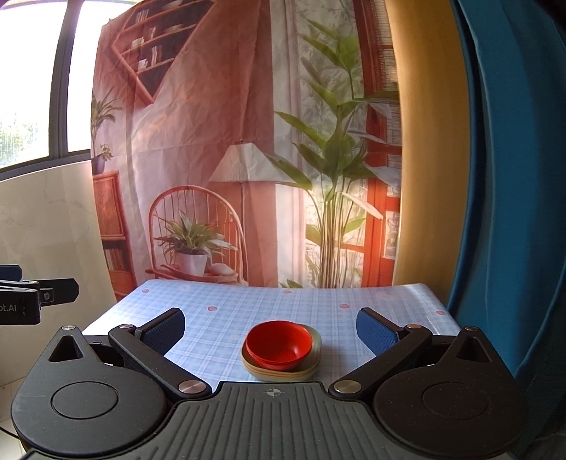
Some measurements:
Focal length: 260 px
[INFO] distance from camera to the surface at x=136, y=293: 802 millimetres
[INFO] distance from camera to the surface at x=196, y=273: 988 millimetres
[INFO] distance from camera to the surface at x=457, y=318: 582 millimetres
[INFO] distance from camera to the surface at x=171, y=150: 856 millimetres
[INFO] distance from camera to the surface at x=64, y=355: 64 millimetres
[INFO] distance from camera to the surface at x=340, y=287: 857 millimetres
